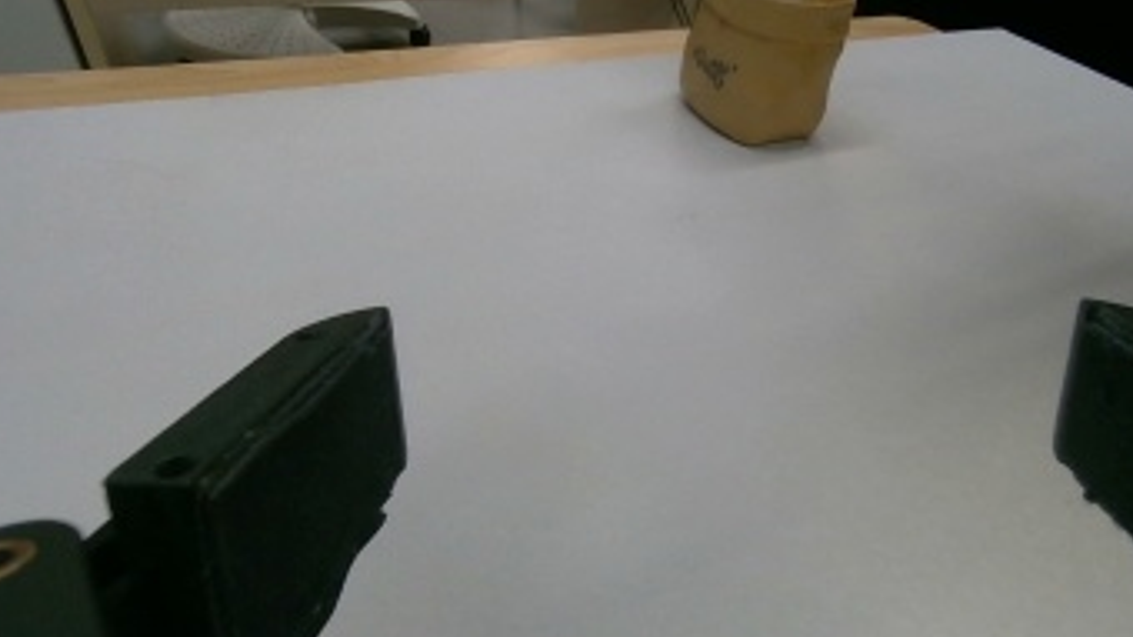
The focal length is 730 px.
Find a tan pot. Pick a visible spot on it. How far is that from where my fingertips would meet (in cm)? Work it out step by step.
Where the fingertips would meet: at (715, 338), depth ≈ 11.4 cm
Tan pot: at (764, 48), depth ≈ 35.2 cm
Ahead = object depth − fingertip depth = 35.2 − 11.4 = 23.8 cm
Right of the fingertips ≈ 4.4 cm
Down from the fingertips ≈ -12.5 cm
Distance = √(ahead² + right² + down²) = √(23.8² + 4.4² + (-12.5)²) = 27.2 cm
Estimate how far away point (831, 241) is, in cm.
32.0
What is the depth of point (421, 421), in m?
0.214
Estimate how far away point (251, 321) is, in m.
0.238
